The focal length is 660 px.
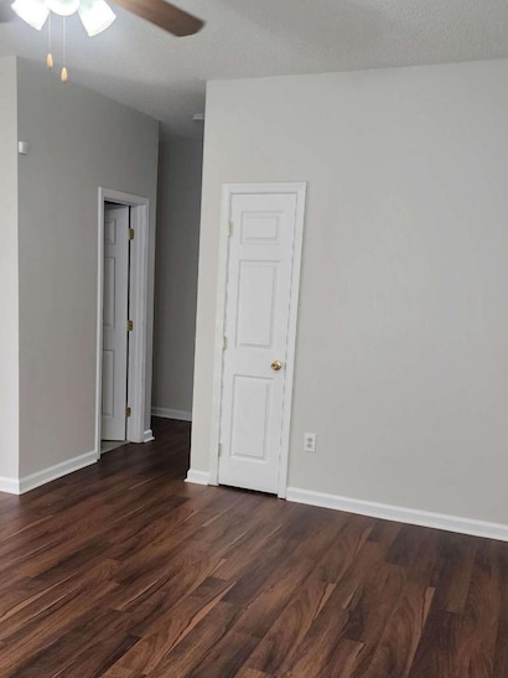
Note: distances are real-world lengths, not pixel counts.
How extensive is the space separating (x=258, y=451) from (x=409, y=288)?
1465mm

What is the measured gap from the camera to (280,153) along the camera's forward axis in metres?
4.38

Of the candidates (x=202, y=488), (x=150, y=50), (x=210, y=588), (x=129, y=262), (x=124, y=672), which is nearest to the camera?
(x=124, y=672)

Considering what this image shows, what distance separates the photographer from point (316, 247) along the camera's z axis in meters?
4.33

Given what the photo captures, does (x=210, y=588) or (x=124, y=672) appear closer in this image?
(x=124, y=672)

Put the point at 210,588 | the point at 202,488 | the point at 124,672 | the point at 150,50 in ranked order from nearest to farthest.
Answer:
1. the point at 124,672
2. the point at 210,588
3. the point at 150,50
4. the point at 202,488

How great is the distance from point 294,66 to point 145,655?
3335mm

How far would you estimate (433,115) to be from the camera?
4.04 m

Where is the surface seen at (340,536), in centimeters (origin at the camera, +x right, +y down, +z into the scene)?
(51, 116, 388)

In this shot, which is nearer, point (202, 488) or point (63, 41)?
point (63, 41)

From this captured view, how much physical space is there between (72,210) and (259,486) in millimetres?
2331

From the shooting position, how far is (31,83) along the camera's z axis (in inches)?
166

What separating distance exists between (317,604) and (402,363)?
1.68 meters

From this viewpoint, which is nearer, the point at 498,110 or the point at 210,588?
the point at 210,588

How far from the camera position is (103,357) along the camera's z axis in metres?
5.77

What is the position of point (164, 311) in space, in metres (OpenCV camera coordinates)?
(-0.93, -0.28, 6.85)

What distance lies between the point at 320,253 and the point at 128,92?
5.93ft

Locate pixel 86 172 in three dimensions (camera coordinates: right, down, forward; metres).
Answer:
(-1.20, -1.18, 4.77)

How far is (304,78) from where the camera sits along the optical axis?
429cm

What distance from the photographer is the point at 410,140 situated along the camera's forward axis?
13.4 ft

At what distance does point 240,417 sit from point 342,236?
1.38 m

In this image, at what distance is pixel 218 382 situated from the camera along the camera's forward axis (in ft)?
15.2

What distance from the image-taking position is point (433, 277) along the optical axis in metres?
4.08
